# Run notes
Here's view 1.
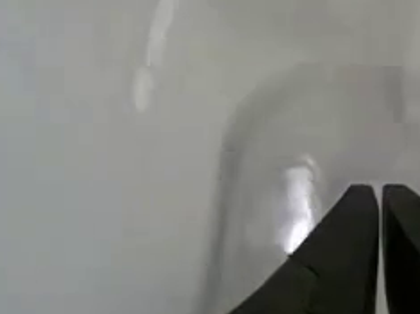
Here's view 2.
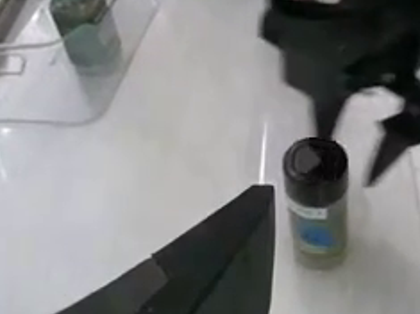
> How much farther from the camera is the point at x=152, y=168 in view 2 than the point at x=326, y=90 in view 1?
28.0 cm
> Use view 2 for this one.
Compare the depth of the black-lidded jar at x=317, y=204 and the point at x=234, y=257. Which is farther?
the black-lidded jar at x=317, y=204
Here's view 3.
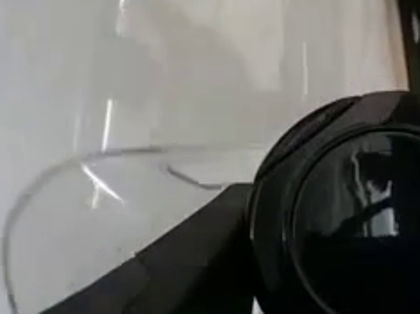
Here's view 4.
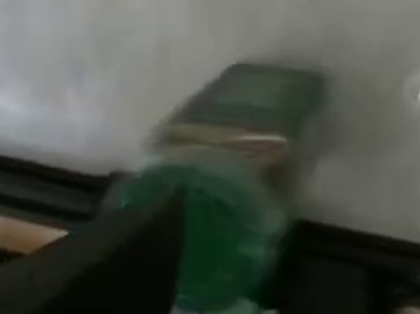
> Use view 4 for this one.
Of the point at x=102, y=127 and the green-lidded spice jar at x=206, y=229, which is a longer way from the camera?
the point at x=102, y=127
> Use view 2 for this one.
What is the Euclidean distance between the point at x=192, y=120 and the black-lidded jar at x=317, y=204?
roughly 23.4 cm
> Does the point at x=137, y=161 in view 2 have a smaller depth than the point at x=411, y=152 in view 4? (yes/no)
no
